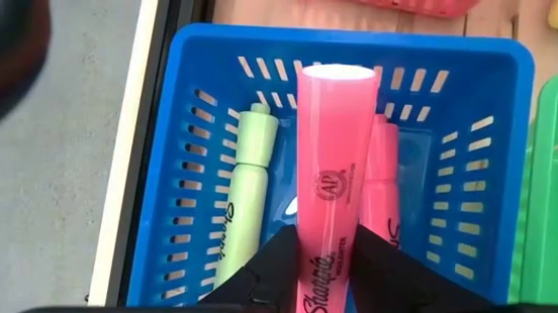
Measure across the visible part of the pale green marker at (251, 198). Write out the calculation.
Actual size ≈ 1.7 cm
Edge pixels: (228, 195), (265, 200)
Apparent size = √((265 - 228)² + (200 - 195)²) = 37 px
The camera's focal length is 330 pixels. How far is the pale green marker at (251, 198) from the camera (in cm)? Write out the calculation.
Distance = focal length · actual size / apparent size = 330 · 1.7 / 37 = 15.2 cm
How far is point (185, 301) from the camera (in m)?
0.131
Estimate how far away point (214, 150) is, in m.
0.137
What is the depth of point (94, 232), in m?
1.087
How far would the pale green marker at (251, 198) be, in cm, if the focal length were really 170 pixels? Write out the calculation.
Distance = focal length · actual size / apparent size = 170 · 1.7 / 37 = 7.8 cm
